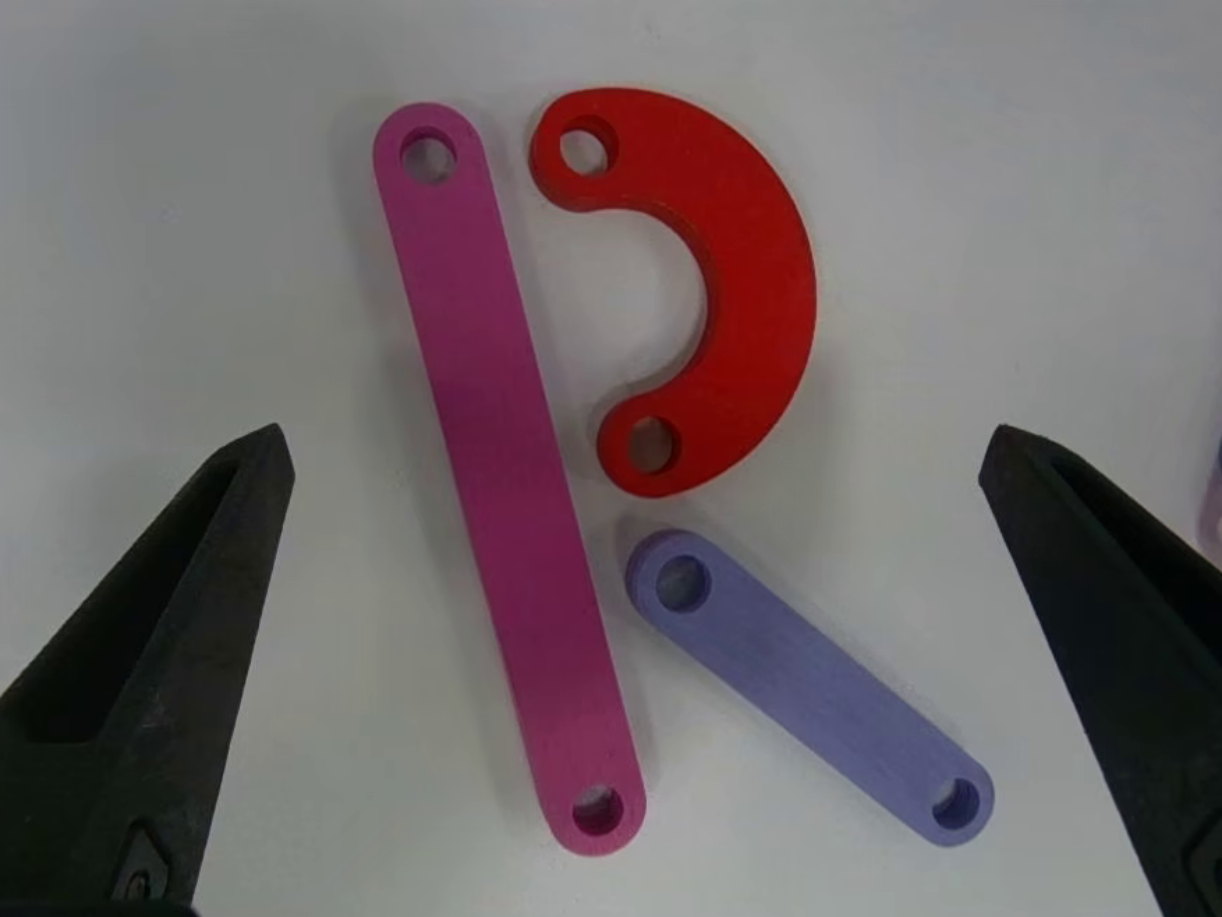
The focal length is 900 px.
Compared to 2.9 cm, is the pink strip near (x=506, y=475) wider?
No.

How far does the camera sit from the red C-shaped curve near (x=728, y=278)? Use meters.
0.153 m.

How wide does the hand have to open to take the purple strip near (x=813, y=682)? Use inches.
0.7 in.

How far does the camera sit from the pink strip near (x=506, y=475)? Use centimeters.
14.7 cm.

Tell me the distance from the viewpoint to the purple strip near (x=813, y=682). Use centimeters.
16.2 cm.

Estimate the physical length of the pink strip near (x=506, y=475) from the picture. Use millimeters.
127 mm.

